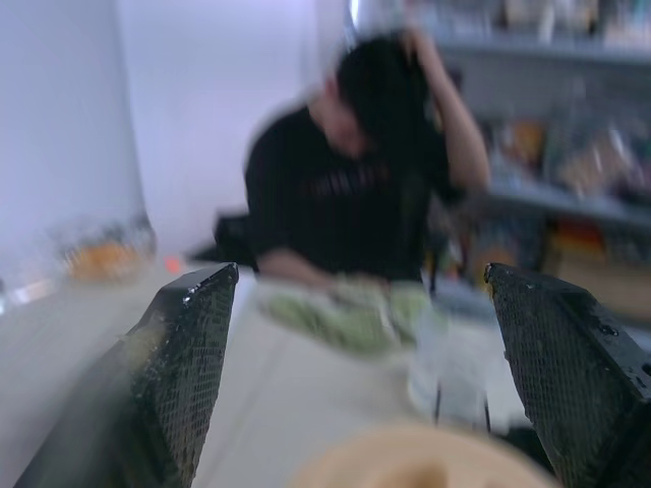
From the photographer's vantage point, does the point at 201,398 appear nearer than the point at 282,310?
Yes

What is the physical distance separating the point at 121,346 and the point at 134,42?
1.05 m

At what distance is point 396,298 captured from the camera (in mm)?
576

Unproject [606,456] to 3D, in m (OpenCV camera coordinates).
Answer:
(0.044, 0.033, 0.062)

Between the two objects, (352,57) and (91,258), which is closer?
(91,258)

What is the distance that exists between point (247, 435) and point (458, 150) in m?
0.67

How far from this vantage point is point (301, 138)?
2.931ft

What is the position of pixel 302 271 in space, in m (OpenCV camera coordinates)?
(-0.053, 0.059, 0.937)

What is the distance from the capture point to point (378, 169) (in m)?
0.87

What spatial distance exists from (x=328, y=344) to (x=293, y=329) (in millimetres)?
55

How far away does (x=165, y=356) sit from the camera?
0.199 ft

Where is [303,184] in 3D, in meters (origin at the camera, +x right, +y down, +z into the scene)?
(-0.049, -0.140, 0.908)

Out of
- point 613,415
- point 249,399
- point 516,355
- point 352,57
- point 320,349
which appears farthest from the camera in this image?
point 352,57

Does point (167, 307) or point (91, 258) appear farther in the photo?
point (91, 258)

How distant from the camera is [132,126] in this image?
945mm

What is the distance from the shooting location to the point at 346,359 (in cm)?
52.4

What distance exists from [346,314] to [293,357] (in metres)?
0.10

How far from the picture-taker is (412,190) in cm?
89.5

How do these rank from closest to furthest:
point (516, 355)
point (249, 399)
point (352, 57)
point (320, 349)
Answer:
point (516, 355)
point (249, 399)
point (320, 349)
point (352, 57)

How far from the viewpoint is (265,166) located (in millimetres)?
931

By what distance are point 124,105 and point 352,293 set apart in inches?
28.03

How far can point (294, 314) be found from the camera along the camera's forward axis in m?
0.59

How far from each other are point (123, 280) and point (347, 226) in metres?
0.48
